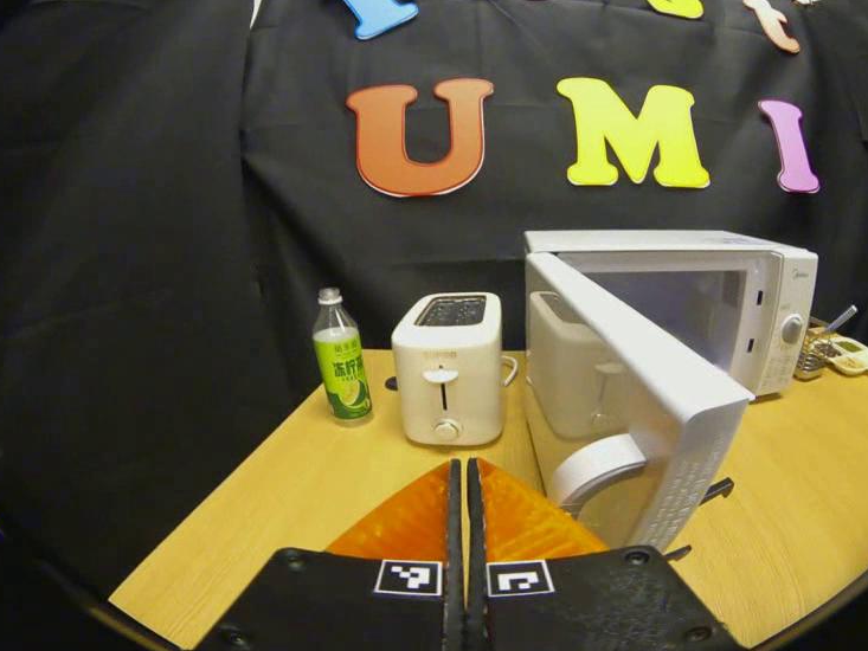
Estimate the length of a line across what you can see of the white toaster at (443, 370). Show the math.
Physical size ≈ 11.3 cm
Edges: (395, 372), (501, 368)
Size in pixels = √((501 - 395)² + (372 - 368)²) = 106 px
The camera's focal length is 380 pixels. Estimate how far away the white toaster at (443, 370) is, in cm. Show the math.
Depth = focal length × physical size / size in pixels = 380 × 11.3 / 106 = 40.5 cm
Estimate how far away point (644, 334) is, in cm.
16.1
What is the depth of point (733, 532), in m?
0.214
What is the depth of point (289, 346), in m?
0.777
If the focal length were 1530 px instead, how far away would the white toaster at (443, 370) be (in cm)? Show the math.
Depth = focal length × physical size / size in pixels = 1530 × 11.3 / 106 = 163.1 cm
